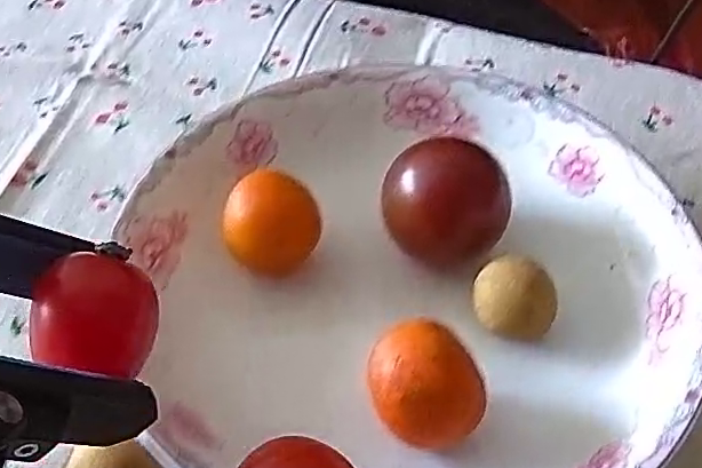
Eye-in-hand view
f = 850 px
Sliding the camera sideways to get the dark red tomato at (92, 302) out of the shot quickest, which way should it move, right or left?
right

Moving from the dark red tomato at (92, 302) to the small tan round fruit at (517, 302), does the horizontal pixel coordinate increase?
yes

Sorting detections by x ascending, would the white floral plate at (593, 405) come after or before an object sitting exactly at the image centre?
after

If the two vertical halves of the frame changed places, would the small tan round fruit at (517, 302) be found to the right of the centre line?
no

